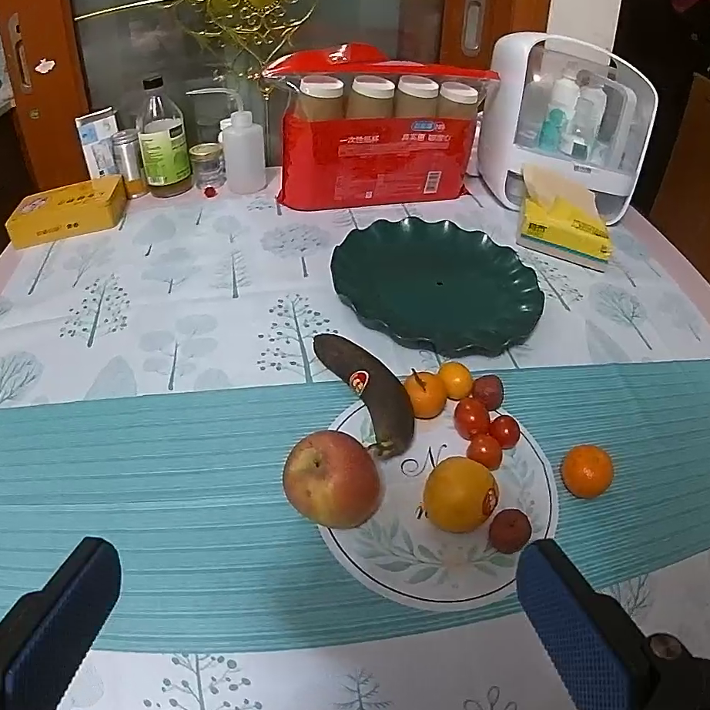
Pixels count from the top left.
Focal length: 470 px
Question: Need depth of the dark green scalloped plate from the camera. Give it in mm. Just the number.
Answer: 518

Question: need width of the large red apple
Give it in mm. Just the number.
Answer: 70

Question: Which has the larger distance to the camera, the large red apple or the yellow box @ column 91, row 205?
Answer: yellow box

